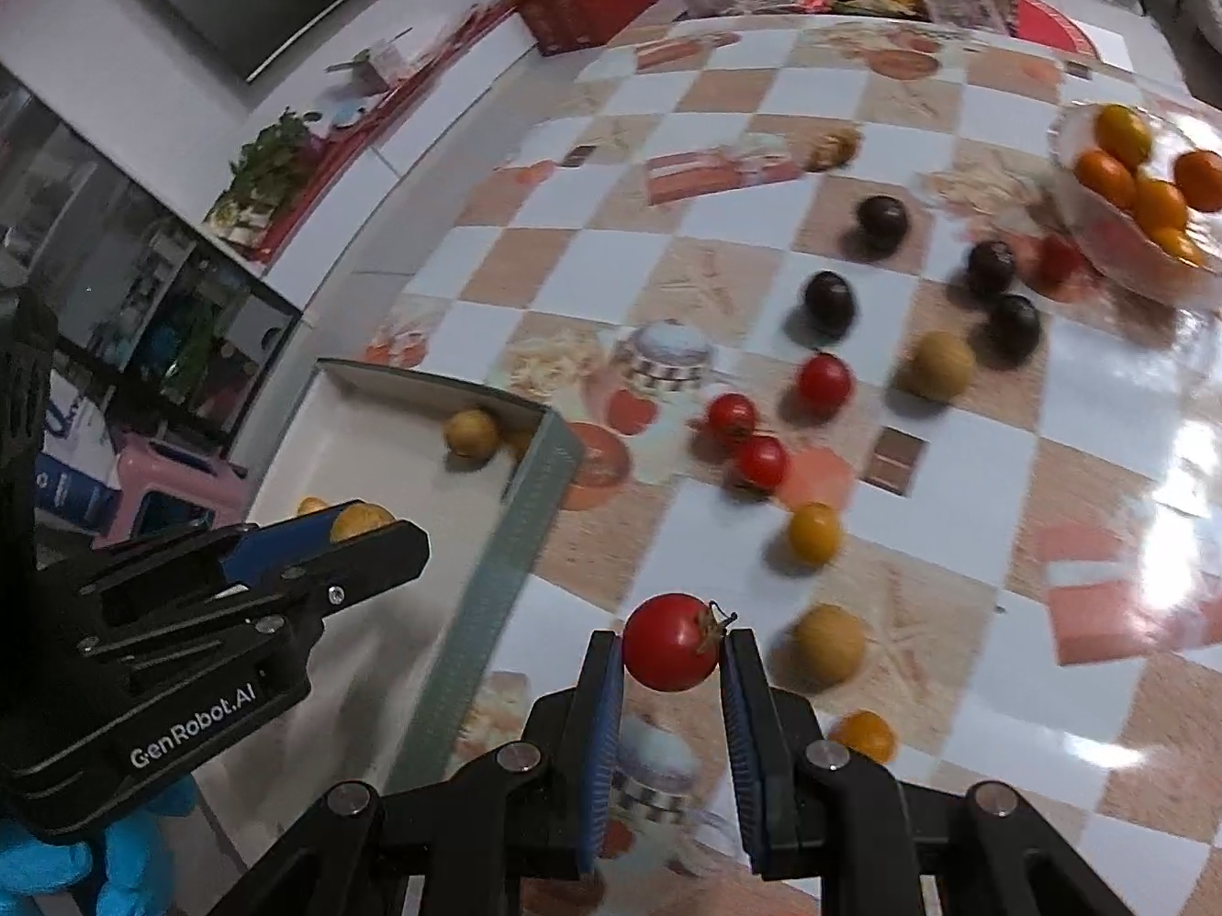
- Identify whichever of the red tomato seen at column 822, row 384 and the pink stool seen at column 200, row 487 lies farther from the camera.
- Farther: the pink stool
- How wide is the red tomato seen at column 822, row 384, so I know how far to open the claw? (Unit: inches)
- Something like 0.9 inches.
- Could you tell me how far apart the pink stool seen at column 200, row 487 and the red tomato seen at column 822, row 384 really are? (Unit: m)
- About 1.480 metres, straight-line.
